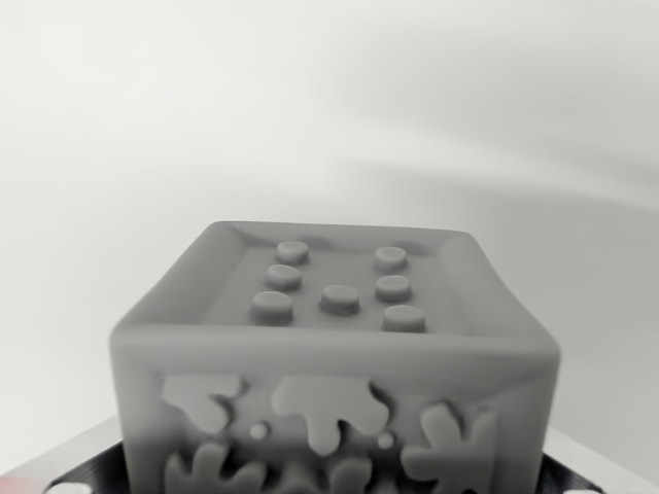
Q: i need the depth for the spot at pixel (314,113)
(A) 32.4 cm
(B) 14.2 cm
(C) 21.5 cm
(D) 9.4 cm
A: C
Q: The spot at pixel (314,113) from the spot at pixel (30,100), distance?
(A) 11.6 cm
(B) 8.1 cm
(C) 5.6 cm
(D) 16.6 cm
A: A
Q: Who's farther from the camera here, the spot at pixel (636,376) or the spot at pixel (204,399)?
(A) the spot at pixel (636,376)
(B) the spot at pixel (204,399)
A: A
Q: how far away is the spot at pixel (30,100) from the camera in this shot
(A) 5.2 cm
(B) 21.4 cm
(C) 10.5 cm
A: B
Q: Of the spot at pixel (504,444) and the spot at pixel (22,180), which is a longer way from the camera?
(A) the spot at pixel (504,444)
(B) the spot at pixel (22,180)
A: B
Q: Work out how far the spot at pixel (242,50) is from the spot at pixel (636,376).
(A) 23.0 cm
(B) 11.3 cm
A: A
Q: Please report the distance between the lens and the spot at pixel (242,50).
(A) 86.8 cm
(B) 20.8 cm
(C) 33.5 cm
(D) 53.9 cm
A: B
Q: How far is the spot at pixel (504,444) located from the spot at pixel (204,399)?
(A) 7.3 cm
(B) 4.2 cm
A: B
